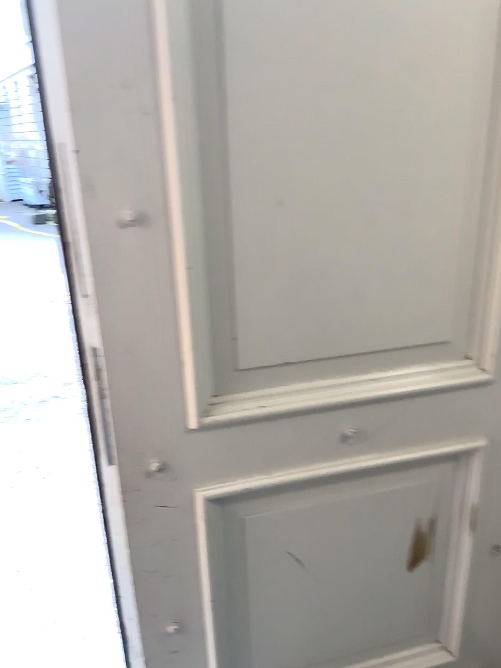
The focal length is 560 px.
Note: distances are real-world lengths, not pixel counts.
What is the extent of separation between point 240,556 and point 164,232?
630 millimetres

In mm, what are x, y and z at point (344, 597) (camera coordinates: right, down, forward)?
(196, 559, 1146)

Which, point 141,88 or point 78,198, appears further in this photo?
point 78,198

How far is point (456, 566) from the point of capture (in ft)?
3.89

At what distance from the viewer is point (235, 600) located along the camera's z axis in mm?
1079

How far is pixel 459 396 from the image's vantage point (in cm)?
104

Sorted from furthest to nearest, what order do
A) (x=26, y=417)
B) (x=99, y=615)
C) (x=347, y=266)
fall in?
(x=26, y=417) → (x=99, y=615) → (x=347, y=266)

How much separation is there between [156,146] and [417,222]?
0.43m

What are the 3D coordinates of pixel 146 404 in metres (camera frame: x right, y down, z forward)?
(-0.16, 0.12, 0.88)

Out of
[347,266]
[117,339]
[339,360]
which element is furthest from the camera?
[339,360]

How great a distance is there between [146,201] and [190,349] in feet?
0.76

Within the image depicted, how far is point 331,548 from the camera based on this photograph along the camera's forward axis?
109 centimetres

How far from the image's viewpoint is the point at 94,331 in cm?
84

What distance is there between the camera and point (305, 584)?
1.11 m

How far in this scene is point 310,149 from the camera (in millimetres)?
828

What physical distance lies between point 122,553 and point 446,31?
1.00 m

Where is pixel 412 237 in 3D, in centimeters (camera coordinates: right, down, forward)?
(27, -15, 92)

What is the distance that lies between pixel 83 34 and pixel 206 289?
379 millimetres

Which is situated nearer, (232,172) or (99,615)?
(232,172)

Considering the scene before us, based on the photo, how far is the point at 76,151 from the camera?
754 mm

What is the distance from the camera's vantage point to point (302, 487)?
3.39 feet

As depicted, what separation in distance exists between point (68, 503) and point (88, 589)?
608 millimetres
